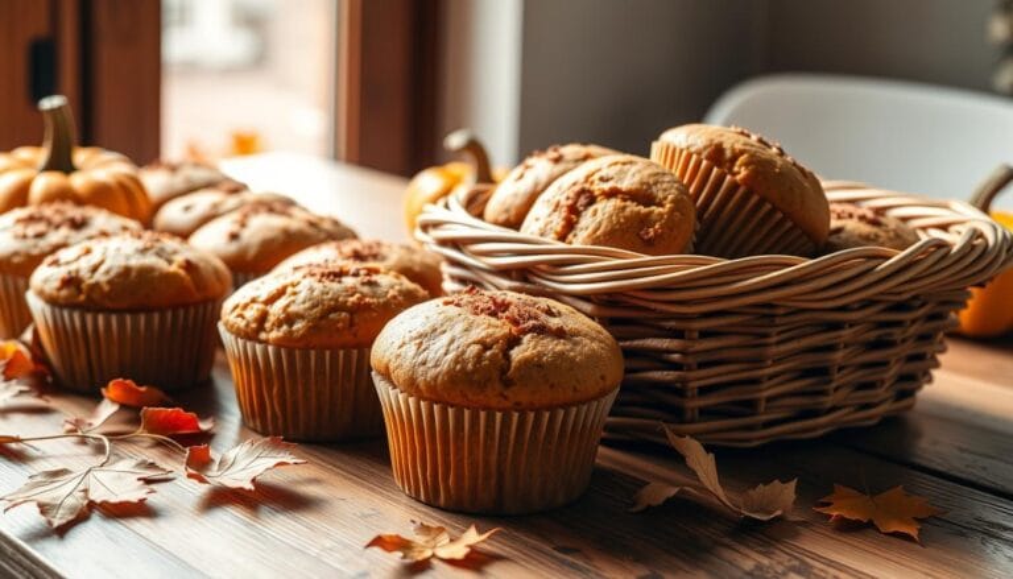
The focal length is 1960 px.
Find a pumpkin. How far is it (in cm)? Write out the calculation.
Location: (449, 176)
Edge pixels: (405, 211), (484, 147)
Size in pixels = √((484 - 405)² + (211 - 147)²) = 102 px
True size ≈ 4.8 cm
Depth = focal length · true size / size in pixels = 1960 · 4.8 / 102 = 92.2 cm
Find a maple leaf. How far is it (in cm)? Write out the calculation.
Location: (712, 487)
Edge pixels: (649, 483), (794, 501)
Size in pixels = √((794 - 649)² + (501 - 483)²) = 146 px
True size ≈ 4.4 cm
Depth = focal length · true size / size in pixels = 1960 · 4.4 / 146 = 59.1 cm
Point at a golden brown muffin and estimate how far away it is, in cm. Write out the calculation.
Location: (499, 352)
Edge pixels: (375, 347), (620, 358)
Size in pixels = √((620 - 375)² + (358 - 347)²) = 245 px
True size ≈ 7.3 cm
Depth = focal length · true size / size in pixels = 1960 · 7.3 / 245 = 58.4 cm
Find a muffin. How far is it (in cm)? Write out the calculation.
Location: (495, 400)
Edge pixels: (381, 402), (613, 397)
Size in pixels = √((613 - 381)² + (402 - 397)²) = 232 px
True size ≈ 6.9 cm
Depth = focal length · true size / size in pixels = 1960 · 6.9 / 232 = 58.3 cm
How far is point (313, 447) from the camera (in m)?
0.640
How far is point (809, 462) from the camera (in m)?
0.643
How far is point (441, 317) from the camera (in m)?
0.592
